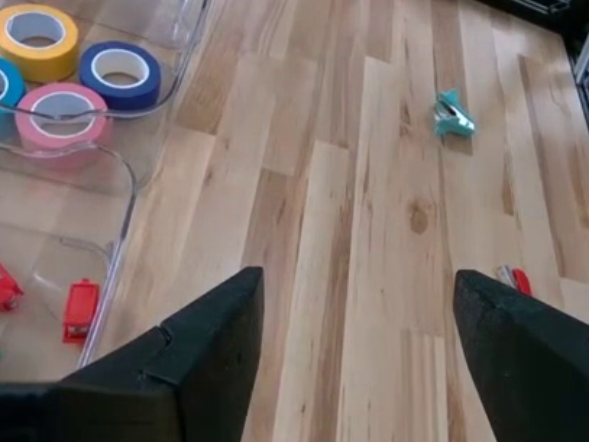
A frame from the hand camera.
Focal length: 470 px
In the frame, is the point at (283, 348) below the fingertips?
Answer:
yes
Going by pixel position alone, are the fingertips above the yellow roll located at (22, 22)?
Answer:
no
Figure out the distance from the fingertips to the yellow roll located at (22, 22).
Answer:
40.5 cm
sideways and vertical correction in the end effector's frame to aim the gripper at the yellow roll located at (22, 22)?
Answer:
left: 25.2 cm and up: 7.5 cm
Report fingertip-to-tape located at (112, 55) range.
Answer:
36.4 cm
